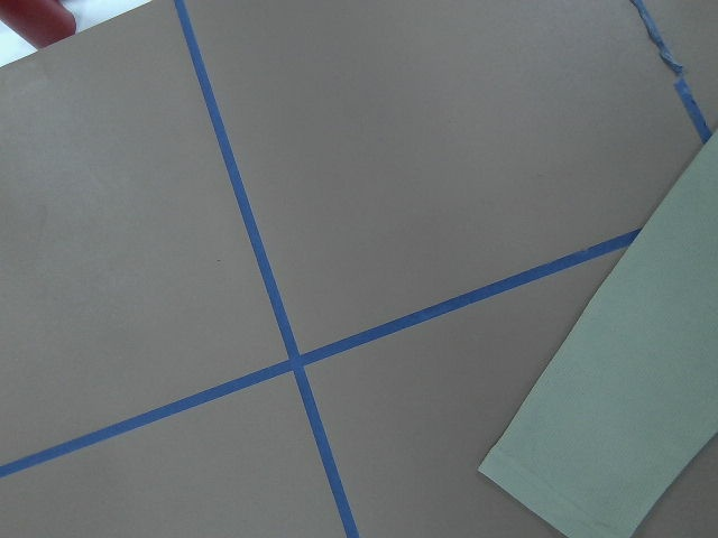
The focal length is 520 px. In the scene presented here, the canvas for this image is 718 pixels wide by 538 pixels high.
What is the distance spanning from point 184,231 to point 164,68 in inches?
6.75

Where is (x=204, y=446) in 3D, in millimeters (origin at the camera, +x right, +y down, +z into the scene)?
(-136, 153, 458)

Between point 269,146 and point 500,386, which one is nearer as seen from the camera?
point 500,386

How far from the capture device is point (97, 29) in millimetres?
541

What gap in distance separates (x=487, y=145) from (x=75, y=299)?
0.410 metres

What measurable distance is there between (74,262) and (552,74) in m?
0.480

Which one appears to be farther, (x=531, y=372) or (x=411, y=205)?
(x=411, y=205)

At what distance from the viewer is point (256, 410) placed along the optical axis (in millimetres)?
457

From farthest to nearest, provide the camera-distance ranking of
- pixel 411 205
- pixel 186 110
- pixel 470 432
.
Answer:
pixel 186 110 > pixel 411 205 > pixel 470 432

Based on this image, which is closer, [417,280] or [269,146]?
[417,280]

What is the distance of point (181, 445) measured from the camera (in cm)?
46.0

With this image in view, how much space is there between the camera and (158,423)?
0.466 m

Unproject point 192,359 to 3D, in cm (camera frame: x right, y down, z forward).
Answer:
(-15.1, 7.9, 47.1)

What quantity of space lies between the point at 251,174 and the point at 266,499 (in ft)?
0.955

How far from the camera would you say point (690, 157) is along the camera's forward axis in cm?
44.3

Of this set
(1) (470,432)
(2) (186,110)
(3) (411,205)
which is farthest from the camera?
(2) (186,110)

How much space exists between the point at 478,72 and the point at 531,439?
12.86 inches

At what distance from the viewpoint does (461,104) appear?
1.564ft

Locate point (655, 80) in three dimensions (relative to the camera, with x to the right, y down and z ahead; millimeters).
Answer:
(260, -169, 457)

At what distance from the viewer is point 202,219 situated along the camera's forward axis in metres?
0.491

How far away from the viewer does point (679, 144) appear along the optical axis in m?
0.446

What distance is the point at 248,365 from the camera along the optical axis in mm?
464

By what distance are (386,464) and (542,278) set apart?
0.672 feet
